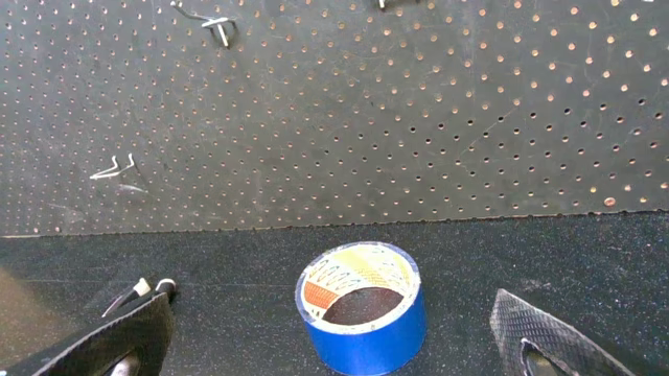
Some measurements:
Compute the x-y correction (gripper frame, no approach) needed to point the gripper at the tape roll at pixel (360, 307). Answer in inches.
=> 0.8 right; 5.9 down
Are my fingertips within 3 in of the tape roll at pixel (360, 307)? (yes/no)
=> no
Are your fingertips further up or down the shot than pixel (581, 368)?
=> up
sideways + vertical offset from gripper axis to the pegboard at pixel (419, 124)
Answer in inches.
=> 3.1 right; 1.0 down
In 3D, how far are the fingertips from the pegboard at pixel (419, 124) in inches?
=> 10.1
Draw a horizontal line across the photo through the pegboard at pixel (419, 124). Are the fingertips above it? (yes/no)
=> no
